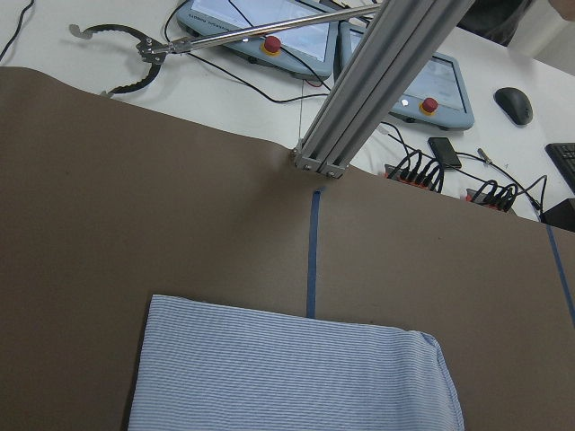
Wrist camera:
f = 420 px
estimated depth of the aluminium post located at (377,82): 16.9 in
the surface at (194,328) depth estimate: 15.7 in
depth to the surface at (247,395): 15.1 in
